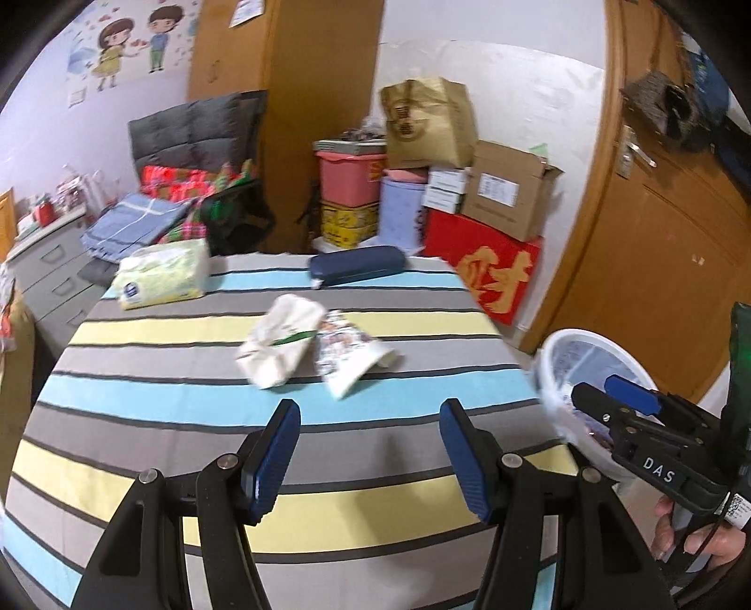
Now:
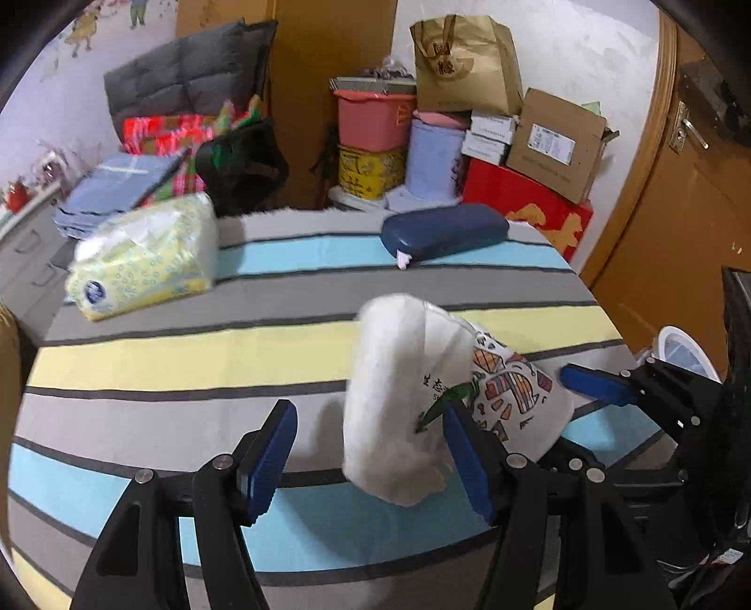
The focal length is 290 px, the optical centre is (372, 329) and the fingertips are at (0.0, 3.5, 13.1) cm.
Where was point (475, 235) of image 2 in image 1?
[374, 267]
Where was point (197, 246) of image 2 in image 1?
[196, 270]
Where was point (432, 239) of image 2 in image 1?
[339, 269]
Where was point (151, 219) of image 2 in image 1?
[171, 251]
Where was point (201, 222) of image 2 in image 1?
[199, 257]
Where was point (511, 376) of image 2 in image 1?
[349, 348]
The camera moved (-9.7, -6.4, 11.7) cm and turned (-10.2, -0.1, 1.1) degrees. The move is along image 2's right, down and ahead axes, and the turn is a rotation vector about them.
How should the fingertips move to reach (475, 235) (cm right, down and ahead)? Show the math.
Same point in image 1: (374, 267)
Lens distortion: too large to triangulate
Estimated depth ≈ 25.2 cm
Right of the camera ≈ 9.8 cm
Down from the camera ≈ -8.9 cm
From the fingertips = (right, down, depth) - fingertips = (9.8, -8.9, 25.2) - (0.0, 3.5, 13.1) = (9.8, -12.4, 12.1) cm
Between the fingers? no
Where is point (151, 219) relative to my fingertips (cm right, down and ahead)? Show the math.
Same point in image 1: (171, 251)
Lens distortion: too large to triangulate
Estimated depth ≈ 15.9 cm
Right of the camera ≈ -16.7 cm
Down from the camera ≈ -8.3 cm
From the fingertips = (right, down, depth) - fingertips = (-16.7, -8.3, 15.9) - (0.0, 3.5, 13.1) = (-16.7, -11.8, 2.8) cm
Between the fingers? no
